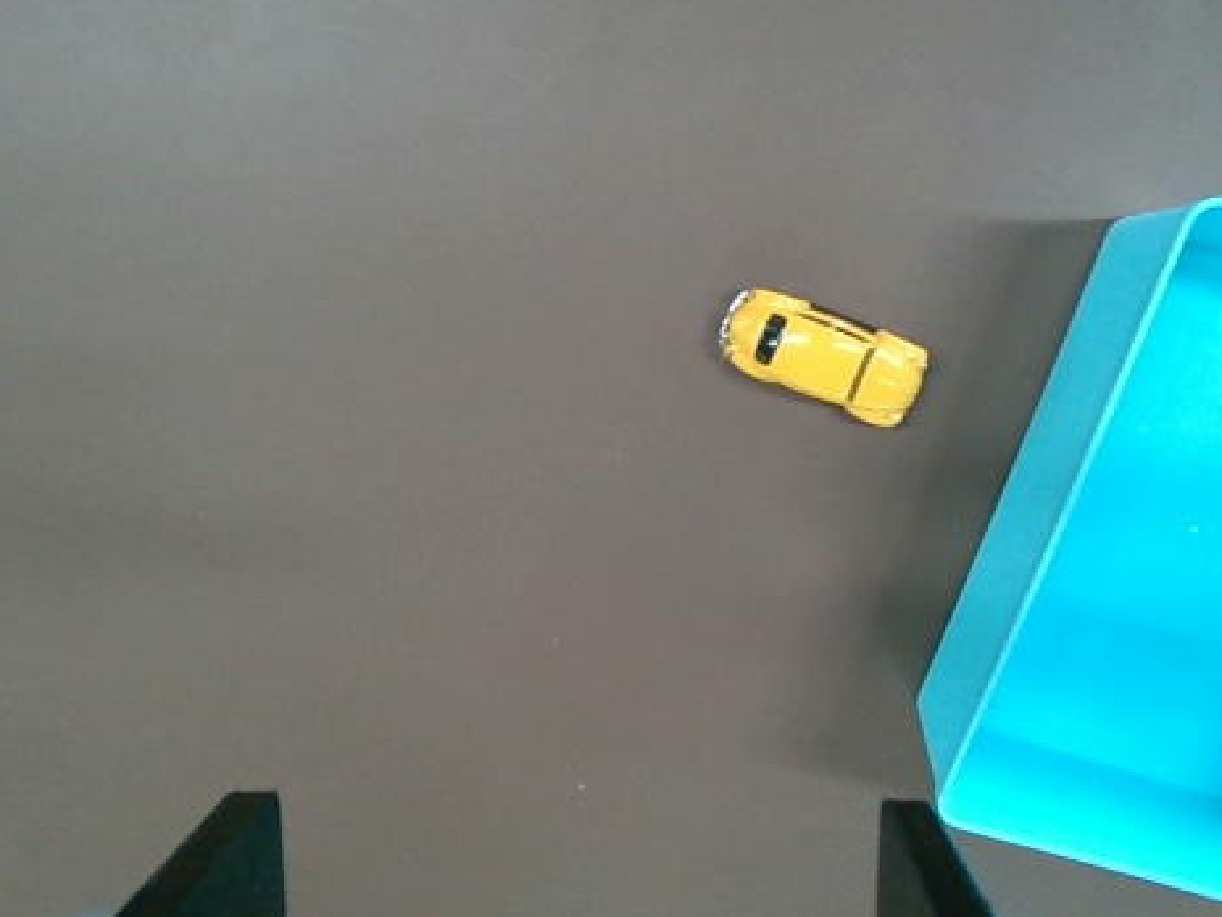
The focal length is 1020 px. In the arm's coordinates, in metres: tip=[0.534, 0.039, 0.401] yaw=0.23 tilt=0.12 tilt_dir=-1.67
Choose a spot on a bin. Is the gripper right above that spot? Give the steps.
Bin: at (1044, 528)
Going straight down, the gripper lands at: (657, 397)
Error right in the picture ≈ 0.174 m
Error up in the picture ≈ -0.040 m
Picture right, in the arm's axes = (cos(yaw), sin(yaw)) = (cos(0.23), sin(0.23)) = (0.974, 0.228)
Picture up, in the arm's axes = (-sin(yaw), cos(yaw)) = (-0.228, 0.974)
Move = error right × picture right + error up × picture up = 0.174 × (0.974, 0.228) + (-0.040) × (-0.228, 0.974) = (0.179, 0.001) m
Target = tip + move = (0.534, 0.039) + (0.179, 0.001) = (0.713, 0.040) m
Distance to move = √(0.179² + 0.001²) = 0.179 m
Lined up (within 0.02 m)? 0.179 ≥ 0.02, so no
